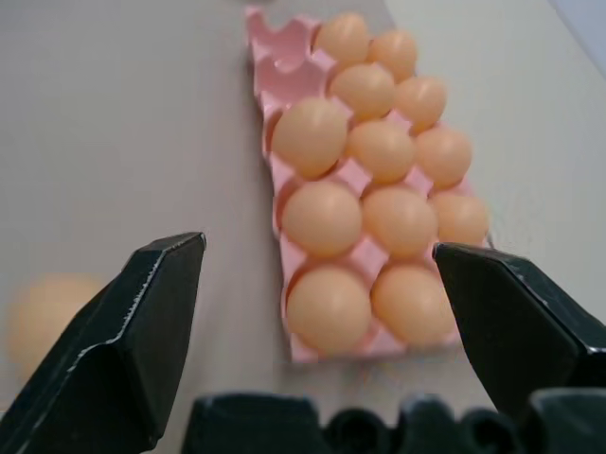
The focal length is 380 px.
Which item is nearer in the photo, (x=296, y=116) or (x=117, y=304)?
(x=117, y=304)

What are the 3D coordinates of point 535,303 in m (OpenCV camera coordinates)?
(0.042, 0.013, 0.065)

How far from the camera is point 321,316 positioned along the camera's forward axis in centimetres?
16.1

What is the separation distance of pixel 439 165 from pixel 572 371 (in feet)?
0.618

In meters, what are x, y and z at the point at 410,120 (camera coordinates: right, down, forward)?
(0.076, -0.071, 0.251)

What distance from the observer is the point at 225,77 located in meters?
0.258

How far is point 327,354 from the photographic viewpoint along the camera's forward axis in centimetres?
16.6

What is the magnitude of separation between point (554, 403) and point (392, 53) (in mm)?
270

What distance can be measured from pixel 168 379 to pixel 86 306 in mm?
21

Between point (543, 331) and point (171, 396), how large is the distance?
6.9 centimetres

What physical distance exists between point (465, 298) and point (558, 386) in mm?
29

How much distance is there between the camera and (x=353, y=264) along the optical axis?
0.609ft

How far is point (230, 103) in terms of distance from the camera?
0.249 meters

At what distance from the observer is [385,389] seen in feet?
0.629

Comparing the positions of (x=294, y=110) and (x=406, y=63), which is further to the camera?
(x=406, y=63)

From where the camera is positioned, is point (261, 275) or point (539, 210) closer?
point (261, 275)

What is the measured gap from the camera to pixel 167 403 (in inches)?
2.77

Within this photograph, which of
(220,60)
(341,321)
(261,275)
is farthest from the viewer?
(220,60)

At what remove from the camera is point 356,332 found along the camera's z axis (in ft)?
0.538

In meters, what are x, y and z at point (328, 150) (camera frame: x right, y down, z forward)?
(0.016, -0.040, 0.199)

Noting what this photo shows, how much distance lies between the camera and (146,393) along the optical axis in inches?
2.43

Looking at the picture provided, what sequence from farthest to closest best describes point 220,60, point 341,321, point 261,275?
point 220,60 > point 261,275 > point 341,321

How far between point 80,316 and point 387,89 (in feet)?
0.733
